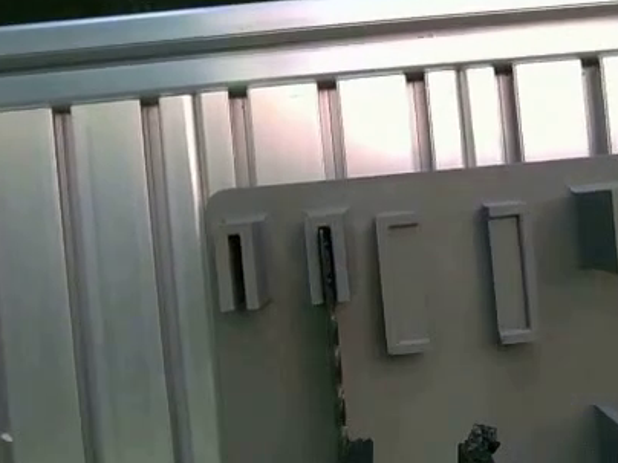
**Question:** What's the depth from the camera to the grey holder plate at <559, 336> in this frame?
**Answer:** 0.257 meters

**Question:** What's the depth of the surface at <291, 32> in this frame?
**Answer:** 0.267 meters

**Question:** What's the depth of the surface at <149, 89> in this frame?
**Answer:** 0.275 meters

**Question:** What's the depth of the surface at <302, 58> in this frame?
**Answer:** 0.268 meters

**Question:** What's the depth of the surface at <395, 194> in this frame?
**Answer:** 0.260 meters

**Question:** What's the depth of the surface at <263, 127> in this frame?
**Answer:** 0.271 meters

